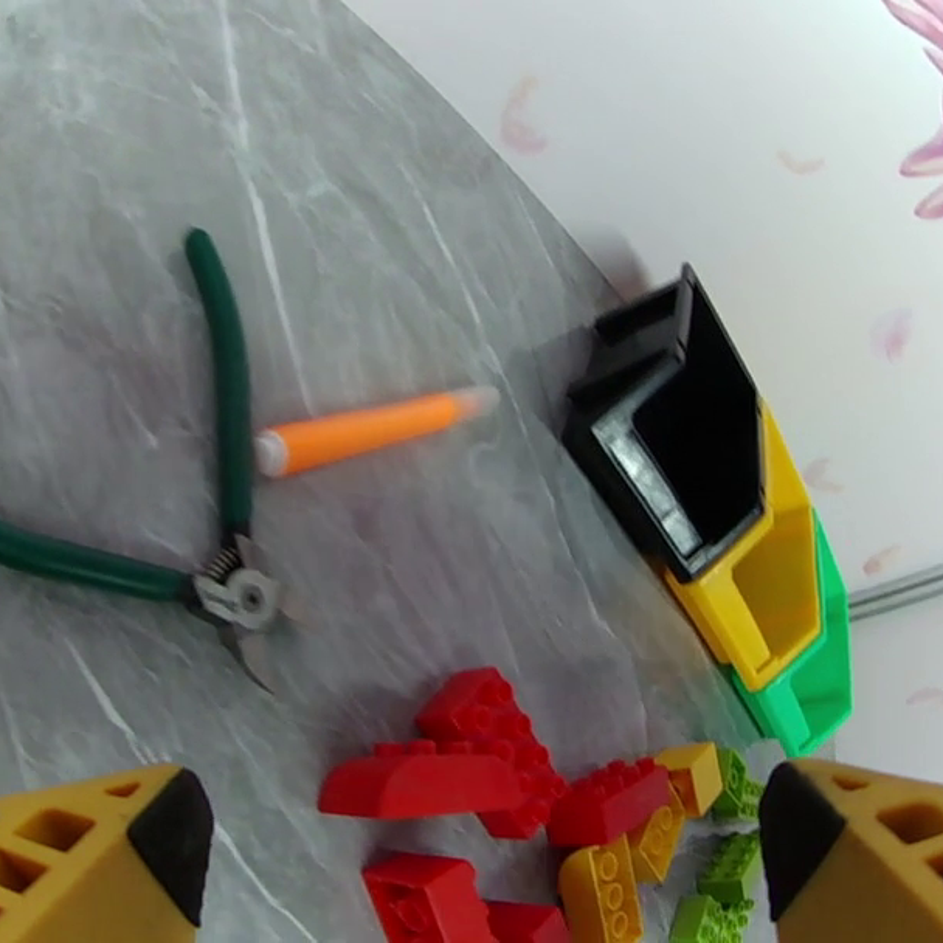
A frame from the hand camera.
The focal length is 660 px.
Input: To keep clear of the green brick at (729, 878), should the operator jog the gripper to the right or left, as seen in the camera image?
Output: left
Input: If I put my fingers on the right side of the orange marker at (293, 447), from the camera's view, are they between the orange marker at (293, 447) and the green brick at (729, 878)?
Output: yes
